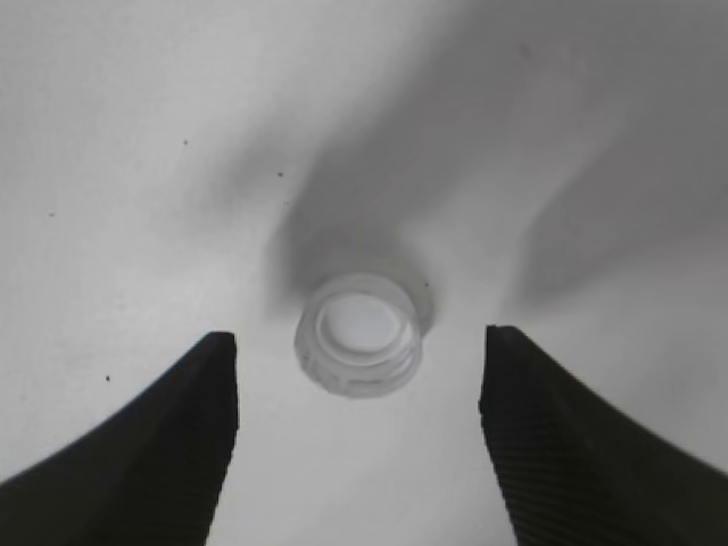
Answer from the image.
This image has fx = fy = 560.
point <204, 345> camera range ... 0.11 m.
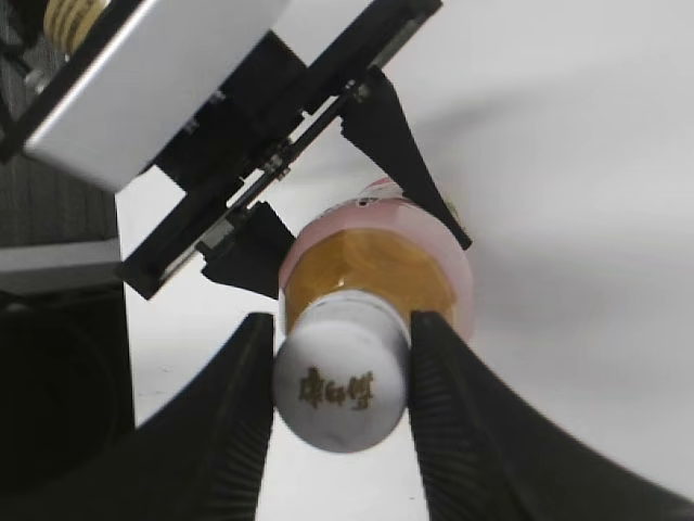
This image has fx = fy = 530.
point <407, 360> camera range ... 0.11 m.
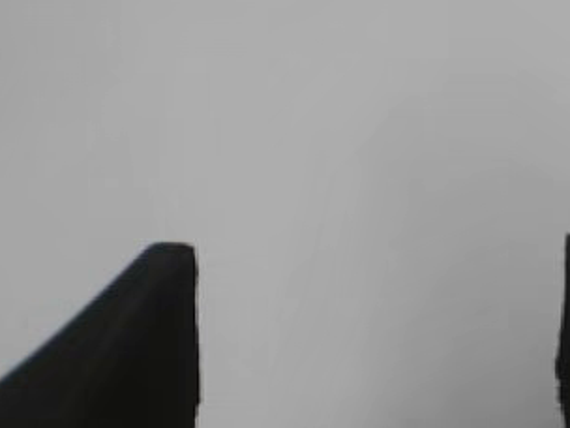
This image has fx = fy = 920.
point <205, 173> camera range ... 0.42 m.
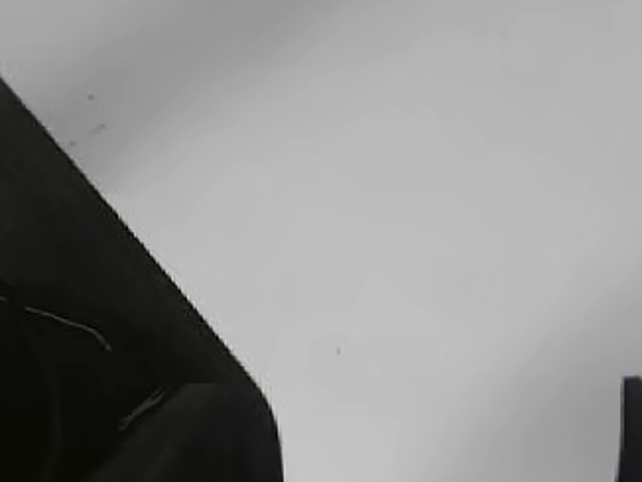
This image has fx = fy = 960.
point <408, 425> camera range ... 0.38 m.
